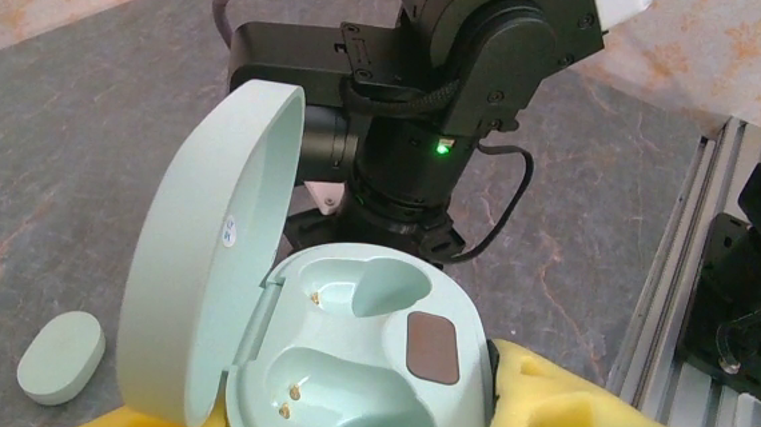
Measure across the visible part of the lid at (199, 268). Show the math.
True span ≈ 4.8 cm
Endpoints: (148, 414), (265, 82)
Apparent span = √((265 - 148)² + (414 - 82)²) = 352 px
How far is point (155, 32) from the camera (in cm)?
65.9
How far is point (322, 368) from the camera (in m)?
0.081
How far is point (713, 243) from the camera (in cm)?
50.5
